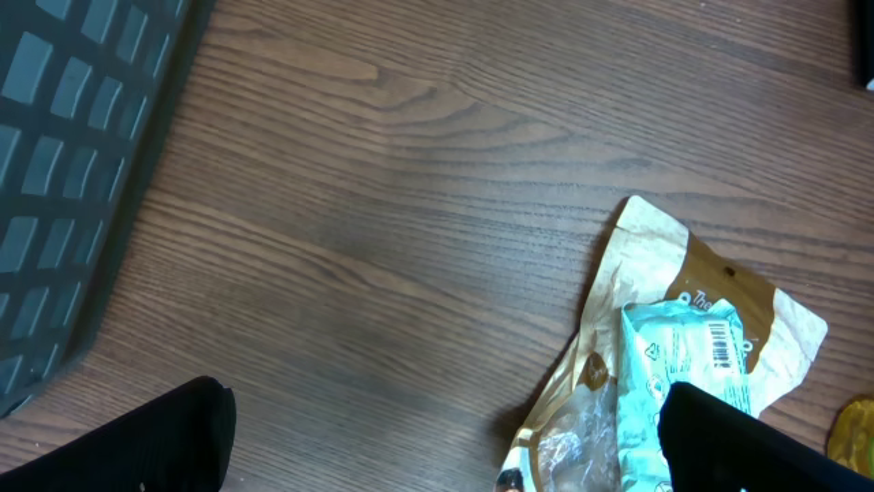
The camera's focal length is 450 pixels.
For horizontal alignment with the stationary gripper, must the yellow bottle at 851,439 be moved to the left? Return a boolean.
True
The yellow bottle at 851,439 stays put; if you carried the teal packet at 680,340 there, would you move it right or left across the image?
Right.
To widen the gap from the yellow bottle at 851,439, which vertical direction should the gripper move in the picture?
Up.
